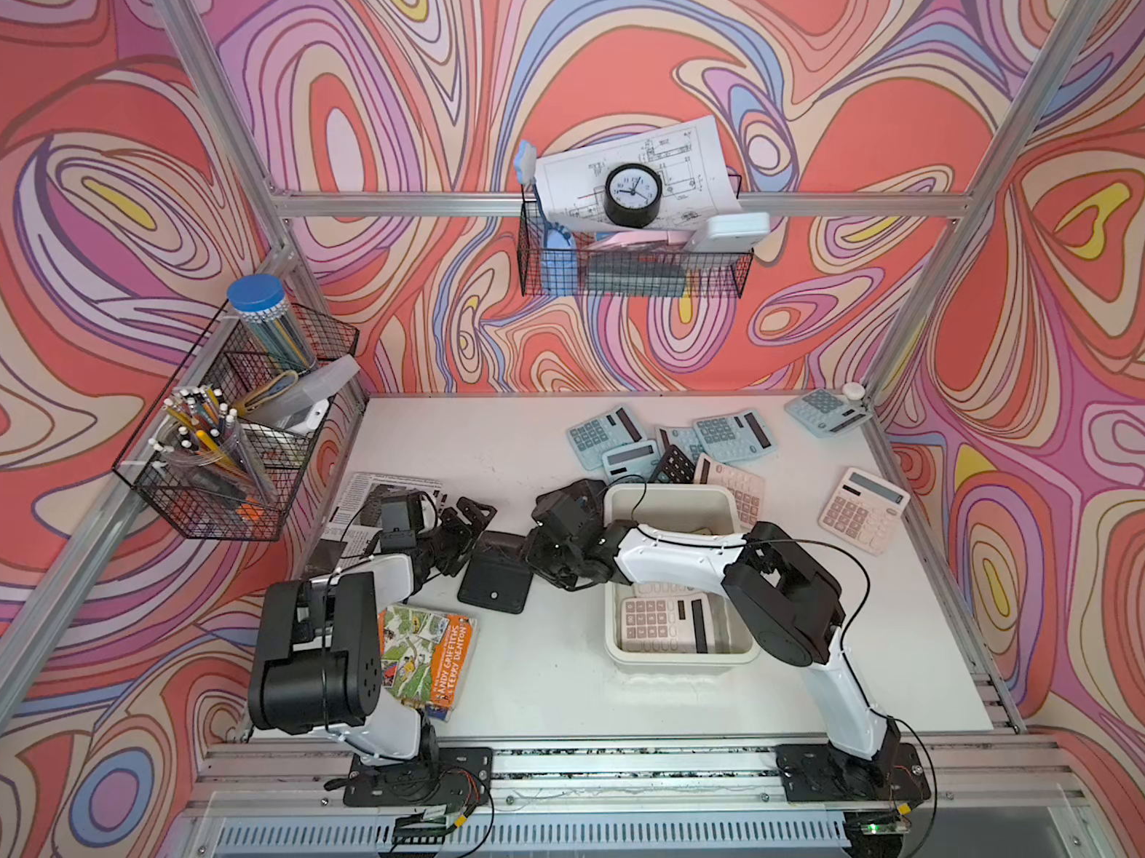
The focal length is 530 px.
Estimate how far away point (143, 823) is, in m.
0.663
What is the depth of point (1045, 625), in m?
0.789
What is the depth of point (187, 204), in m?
0.739
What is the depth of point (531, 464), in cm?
111.3
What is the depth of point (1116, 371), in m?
0.673
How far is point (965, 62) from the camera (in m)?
0.778
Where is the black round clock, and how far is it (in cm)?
(634, 191), 80.0 cm
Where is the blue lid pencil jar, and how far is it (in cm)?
(260, 298), 70.1 cm
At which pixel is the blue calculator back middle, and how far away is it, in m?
(726, 437), 1.114 m
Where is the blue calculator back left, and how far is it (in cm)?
(592, 438), 113.1 cm
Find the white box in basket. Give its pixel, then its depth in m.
(742, 229), 0.721 m
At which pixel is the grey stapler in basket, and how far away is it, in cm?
(303, 407), 73.7 cm
